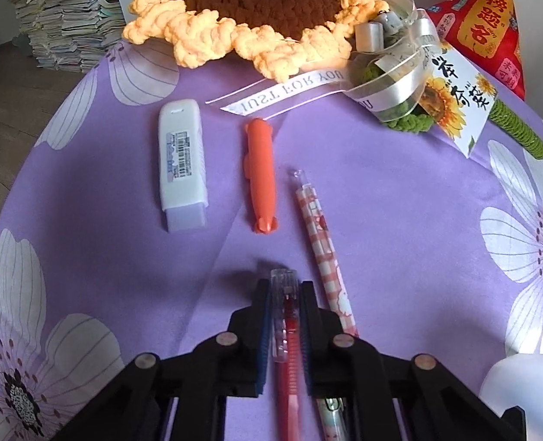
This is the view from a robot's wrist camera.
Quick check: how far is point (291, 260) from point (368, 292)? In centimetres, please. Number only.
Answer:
4
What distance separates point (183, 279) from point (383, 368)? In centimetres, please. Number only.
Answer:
10
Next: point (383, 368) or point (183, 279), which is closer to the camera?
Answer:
point (383, 368)
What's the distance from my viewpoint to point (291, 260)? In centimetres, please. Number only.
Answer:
13
